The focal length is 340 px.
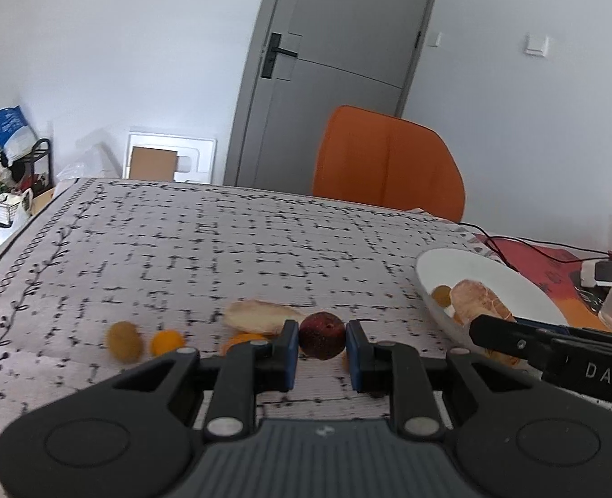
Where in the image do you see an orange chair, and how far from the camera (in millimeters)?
(387, 163), 852 millimeters

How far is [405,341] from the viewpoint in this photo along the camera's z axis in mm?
281

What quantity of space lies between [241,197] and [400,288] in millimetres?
266

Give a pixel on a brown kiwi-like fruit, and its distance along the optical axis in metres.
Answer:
(123,340), 0.190 metres

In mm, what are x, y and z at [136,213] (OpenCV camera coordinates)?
(-208, -44, 374)

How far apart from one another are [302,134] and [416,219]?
1.229m

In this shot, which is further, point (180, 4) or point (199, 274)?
point (180, 4)

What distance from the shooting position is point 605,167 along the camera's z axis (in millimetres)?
637

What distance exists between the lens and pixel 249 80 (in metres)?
1.459

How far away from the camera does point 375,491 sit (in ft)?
0.139

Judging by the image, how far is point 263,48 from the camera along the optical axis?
1.392 m

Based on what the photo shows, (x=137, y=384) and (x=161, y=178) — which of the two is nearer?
(x=137, y=384)

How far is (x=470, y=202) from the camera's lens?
1.209 meters

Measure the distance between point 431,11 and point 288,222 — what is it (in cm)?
174.9

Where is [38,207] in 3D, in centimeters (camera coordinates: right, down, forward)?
(-124.9, -19.0, 118.5)

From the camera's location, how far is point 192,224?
1.250 feet

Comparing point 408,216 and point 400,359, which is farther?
point 408,216

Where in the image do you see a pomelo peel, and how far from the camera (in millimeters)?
(261, 314), 236 millimeters

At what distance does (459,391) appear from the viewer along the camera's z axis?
0.076 metres

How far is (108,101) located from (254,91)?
749 mm

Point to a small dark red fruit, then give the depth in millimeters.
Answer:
(321, 334), 137 millimeters
